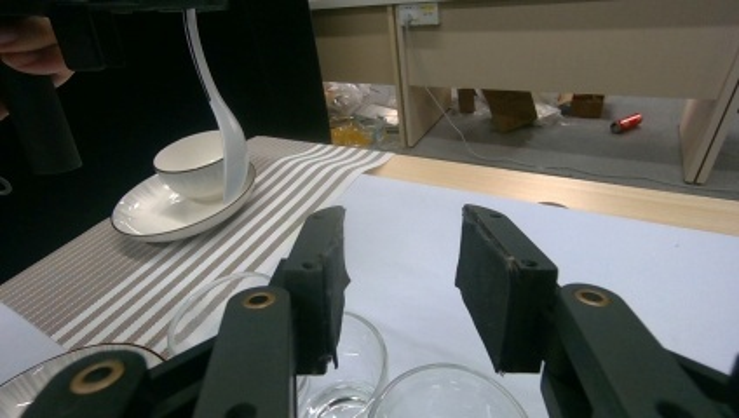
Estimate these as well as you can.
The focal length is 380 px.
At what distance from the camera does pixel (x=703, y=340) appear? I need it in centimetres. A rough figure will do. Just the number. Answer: 26
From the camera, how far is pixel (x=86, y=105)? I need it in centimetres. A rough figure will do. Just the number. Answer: 88
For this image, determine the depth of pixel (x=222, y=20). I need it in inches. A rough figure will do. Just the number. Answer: 45
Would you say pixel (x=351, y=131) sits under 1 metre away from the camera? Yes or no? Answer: no
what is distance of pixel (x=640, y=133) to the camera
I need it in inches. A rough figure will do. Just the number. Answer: 71
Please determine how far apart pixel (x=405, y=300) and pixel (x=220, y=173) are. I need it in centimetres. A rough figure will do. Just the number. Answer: 28
